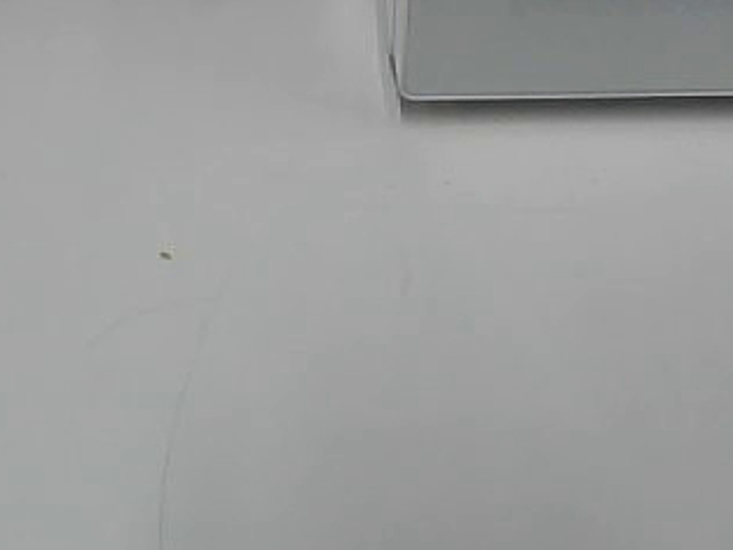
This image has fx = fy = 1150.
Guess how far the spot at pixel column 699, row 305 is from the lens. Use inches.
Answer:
18.3 in
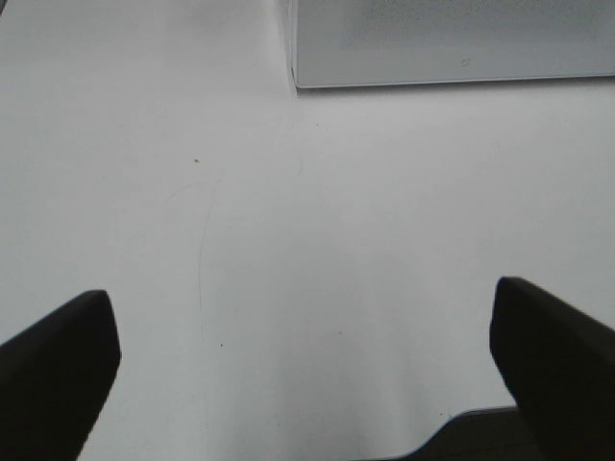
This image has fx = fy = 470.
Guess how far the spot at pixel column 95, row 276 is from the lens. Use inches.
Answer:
15.1 in
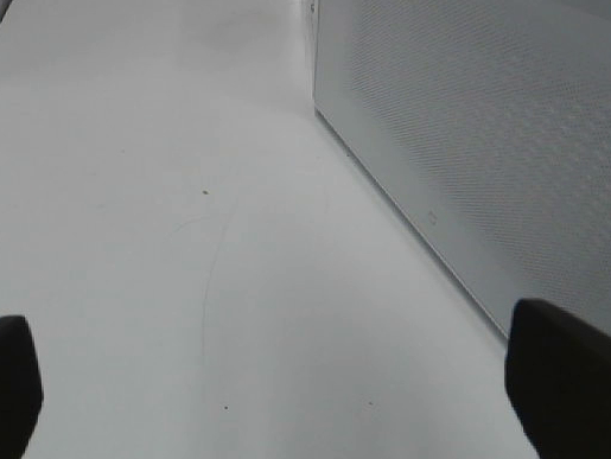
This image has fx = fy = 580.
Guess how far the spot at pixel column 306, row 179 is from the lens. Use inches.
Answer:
19.3 in
